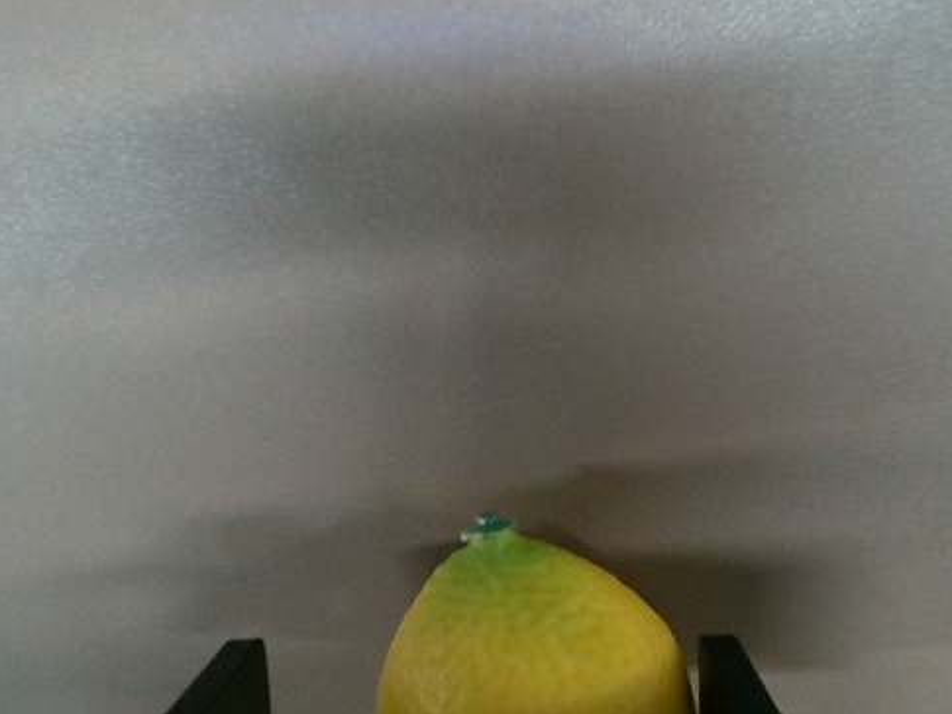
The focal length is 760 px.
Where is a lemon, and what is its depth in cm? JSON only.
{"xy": [536, 713], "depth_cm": 12.4}
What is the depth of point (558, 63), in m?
0.129
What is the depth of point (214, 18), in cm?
13.5
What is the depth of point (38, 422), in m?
0.169
